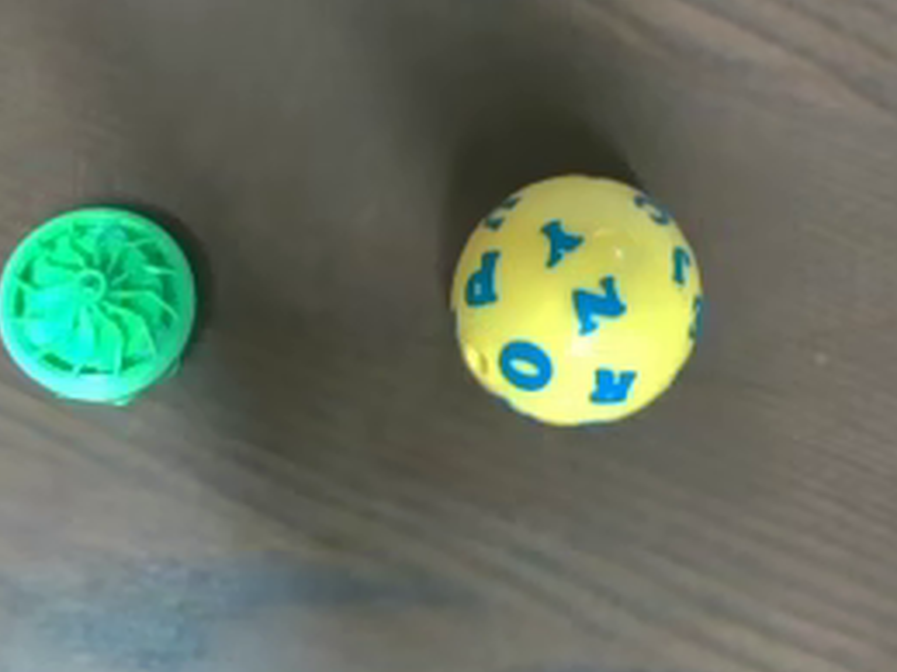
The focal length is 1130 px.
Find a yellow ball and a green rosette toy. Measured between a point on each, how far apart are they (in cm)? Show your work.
Yellow ball: pixel (576, 303), depth: about 26.9 cm
Green rosette toy: pixel (95, 306), depth: about 29.3 cm
Difference across the image: about 12.1 cm
Depth difference = 29.3 - 26.9 = 2.4 cm
Straight-line distance = sqrt(difference across the image^2 + depth difference^2) = sqrt(12.1^2 + 2.4^2) = 12.3 cm
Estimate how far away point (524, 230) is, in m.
0.28
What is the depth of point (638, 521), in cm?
32.1
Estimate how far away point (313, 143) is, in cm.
34.1
